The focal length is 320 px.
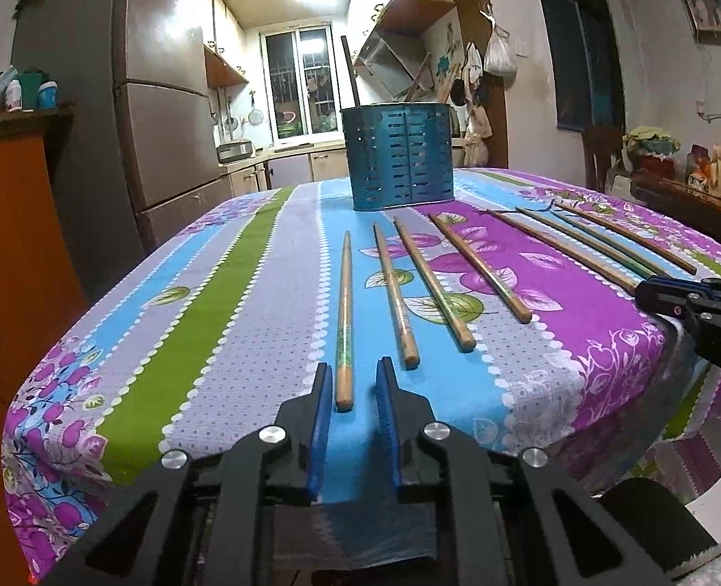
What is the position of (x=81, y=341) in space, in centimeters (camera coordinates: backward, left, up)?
(-18.5, 22.5, -3.9)

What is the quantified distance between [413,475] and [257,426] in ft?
0.24

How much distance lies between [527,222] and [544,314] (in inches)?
7.73

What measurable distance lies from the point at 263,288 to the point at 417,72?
7.548 feet

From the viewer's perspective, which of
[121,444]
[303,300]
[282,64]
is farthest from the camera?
[282,64]

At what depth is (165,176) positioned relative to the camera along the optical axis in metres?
0.73

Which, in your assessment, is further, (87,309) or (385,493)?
(87,309)

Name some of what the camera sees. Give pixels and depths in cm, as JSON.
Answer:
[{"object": "table", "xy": [228, 285], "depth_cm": 24.5}, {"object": "blue slotted holder", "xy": [398, 159], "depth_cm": 38.8}]

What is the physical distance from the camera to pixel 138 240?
2.232ft

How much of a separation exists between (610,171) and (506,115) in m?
0.77

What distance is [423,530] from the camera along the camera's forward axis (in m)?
0.12

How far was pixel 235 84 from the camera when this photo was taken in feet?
8.59

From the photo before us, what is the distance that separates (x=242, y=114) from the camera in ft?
9.37

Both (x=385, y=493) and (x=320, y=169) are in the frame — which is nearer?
(x=385, y=493)

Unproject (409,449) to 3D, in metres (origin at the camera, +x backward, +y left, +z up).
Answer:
(-0.072, -0.012, -0.038)

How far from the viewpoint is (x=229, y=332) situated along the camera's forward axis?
181mm

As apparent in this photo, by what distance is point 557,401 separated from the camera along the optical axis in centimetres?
11.1

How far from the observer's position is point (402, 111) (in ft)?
1.18
